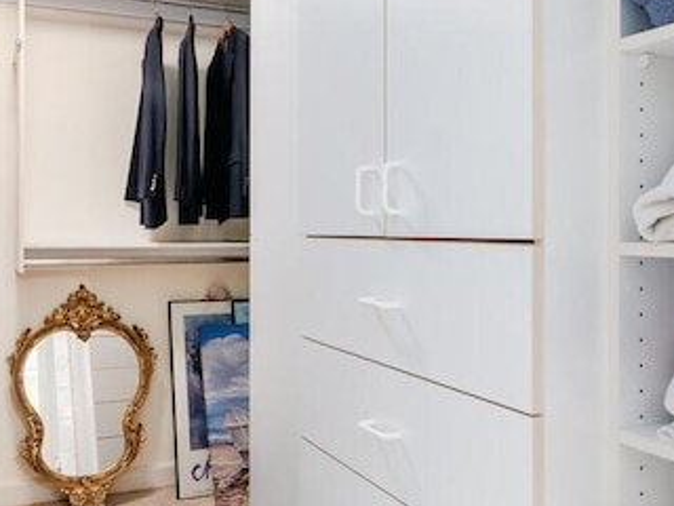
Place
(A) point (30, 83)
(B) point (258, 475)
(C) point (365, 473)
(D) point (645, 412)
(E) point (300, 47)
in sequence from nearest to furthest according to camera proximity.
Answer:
(D) point (645, 412), (C) point (365, 473), (E) point (300, 47), (B) point (258, 475), (A) point (30, 83)

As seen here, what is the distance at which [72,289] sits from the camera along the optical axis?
2.84m

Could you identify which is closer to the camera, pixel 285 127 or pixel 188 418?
pixel 285 127

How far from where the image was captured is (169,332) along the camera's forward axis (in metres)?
3.03

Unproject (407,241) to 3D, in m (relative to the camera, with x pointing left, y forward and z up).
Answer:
(-0.11, 1.11, 0.02)

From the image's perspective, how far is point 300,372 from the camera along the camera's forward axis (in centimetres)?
150

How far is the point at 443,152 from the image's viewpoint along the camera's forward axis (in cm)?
104

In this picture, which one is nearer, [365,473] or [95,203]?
[365,473]

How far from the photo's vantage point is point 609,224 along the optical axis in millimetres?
957

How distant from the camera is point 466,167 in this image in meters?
1.00

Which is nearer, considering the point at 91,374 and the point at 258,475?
the point at 258,475

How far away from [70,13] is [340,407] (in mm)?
2262

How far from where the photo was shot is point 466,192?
100cm

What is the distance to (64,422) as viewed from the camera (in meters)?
2.77

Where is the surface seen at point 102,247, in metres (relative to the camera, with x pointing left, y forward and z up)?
(0.99, 2.71, 0.02)

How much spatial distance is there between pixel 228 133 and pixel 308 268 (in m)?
1.48

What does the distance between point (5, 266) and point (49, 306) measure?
10.1 inches

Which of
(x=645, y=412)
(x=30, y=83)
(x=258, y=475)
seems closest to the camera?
(x=645, y=412)

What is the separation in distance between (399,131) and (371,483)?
2.00ft

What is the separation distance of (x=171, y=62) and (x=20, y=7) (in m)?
0.68

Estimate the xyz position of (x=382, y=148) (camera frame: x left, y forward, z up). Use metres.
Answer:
(-0.07, 1.17, 0.18)

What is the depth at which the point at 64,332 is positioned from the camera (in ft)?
9.19

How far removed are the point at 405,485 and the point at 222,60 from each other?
6.90 ft
